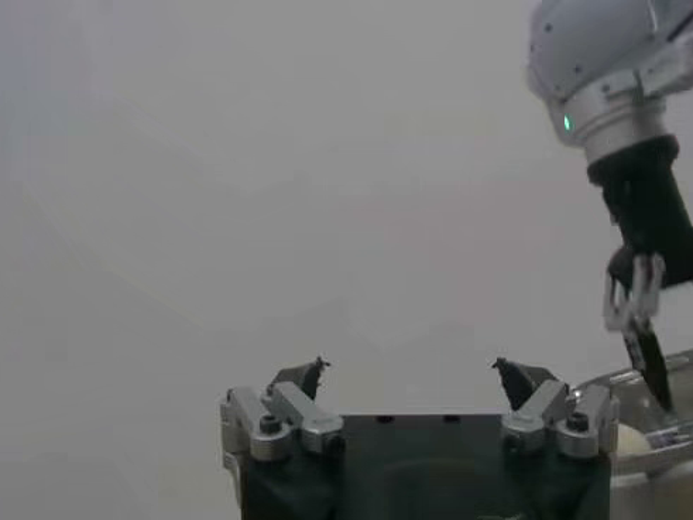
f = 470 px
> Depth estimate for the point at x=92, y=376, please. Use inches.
27.2 inches
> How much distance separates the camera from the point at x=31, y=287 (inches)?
27.7 inches
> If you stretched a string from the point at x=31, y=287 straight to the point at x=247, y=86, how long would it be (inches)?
17.0 inches
